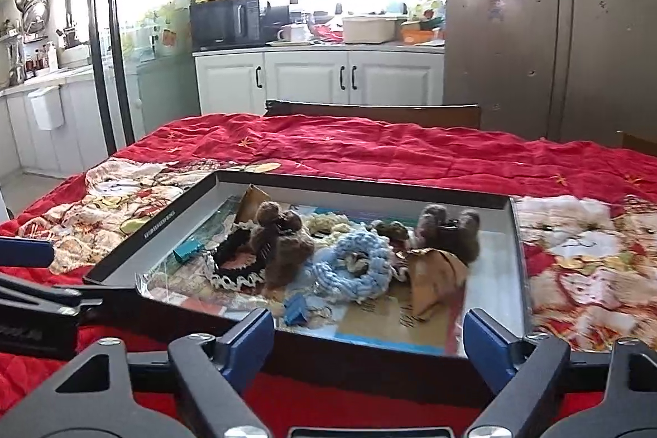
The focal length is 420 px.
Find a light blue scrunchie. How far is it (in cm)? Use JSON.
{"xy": [343, 285], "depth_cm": 29.2}
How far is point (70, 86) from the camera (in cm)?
211.1
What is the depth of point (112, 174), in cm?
54.1
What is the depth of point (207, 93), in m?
2.094
